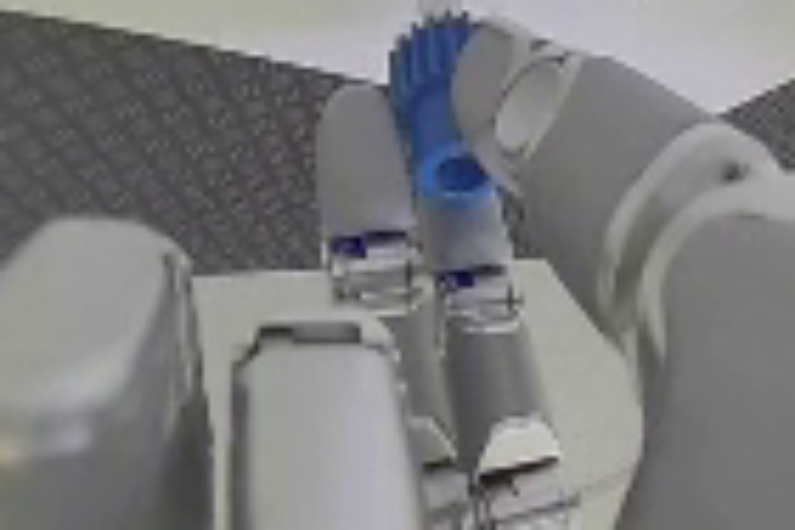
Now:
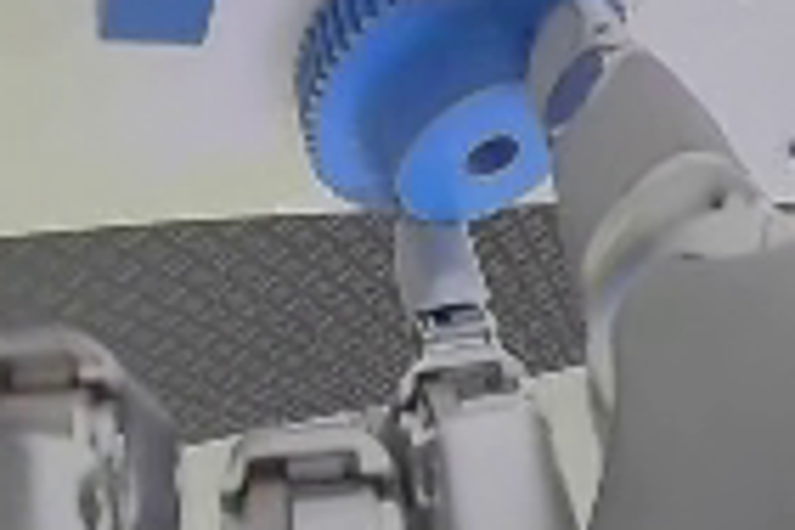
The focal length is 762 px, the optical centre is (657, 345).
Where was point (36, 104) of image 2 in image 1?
out of view
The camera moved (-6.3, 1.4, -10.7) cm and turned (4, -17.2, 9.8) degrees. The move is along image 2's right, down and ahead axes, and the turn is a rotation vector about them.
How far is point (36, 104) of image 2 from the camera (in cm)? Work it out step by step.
In image 1: out of view, so can't triangulate
Estimated depth ≈ 9.4 cm
